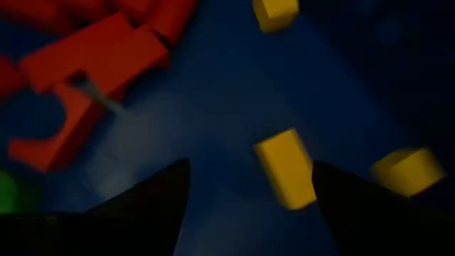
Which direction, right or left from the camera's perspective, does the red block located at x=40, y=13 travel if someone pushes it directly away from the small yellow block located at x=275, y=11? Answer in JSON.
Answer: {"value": "left"}
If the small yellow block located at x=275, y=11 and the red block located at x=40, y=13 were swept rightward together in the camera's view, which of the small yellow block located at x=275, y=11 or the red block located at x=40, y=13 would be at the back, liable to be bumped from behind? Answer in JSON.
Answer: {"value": "the red block"}
